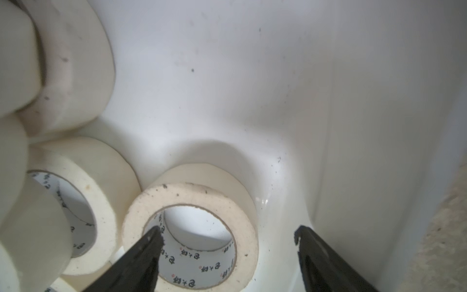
[request] Distance from the jaw tips to the tape roll located at (x=76, y=166) along the approach axis? (in cm) Return JSON.
[reply] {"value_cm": 4.2}
[request] Estimate the distance from the fingertips to the topmost roll located at (x=73, y=97). (in cm) Return JSON.
[reply] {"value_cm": 13.9}
[request] In the wrist camera image, what side-to-side and up-down translation aligns the tool tip with the tape roll located at (x=76, y=166)? (in cm) Return JSON. Positive means right and down.
[reply] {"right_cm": -11.9, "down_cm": -1.7}
